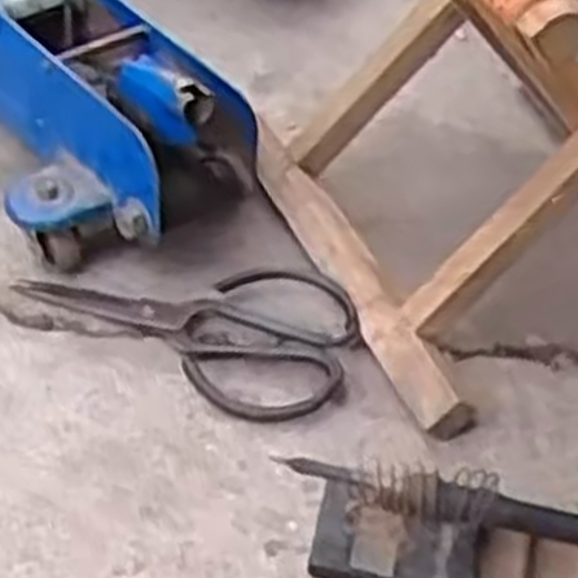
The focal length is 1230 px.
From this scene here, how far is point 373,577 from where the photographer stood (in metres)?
0.653

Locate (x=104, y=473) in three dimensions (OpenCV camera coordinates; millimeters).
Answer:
(-105, 105, 699)

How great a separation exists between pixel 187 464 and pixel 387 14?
531mm

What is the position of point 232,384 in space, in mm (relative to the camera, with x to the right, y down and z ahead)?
(-34, 58, 745)

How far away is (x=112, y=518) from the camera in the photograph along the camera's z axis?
678mm

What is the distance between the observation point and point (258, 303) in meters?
0.789

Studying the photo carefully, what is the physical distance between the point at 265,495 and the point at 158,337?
0.131 meters

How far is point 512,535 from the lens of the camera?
2.148 ft

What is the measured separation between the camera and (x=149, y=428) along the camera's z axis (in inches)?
28.35

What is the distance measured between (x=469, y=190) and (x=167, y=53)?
10.40 inches

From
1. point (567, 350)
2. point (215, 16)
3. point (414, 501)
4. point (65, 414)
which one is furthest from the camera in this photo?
point (215, 16)

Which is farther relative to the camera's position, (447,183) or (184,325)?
(447,183)

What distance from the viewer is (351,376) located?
0.759 m

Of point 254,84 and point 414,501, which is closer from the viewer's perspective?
point 414,501

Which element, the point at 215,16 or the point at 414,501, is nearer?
the point at 414,501

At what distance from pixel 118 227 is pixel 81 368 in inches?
3.64

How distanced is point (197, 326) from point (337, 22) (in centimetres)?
40.5

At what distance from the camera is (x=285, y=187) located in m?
0.857

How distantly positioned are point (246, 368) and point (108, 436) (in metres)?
0.096

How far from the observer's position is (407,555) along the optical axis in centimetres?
66.0

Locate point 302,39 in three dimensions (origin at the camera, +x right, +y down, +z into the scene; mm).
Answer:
(11, -213, 1047)

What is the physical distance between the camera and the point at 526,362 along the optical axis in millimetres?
786

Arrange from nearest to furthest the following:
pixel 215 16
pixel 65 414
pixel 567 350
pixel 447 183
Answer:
pixel 65 414
pixel 567 350
pixel 447 183
pixel 215 16
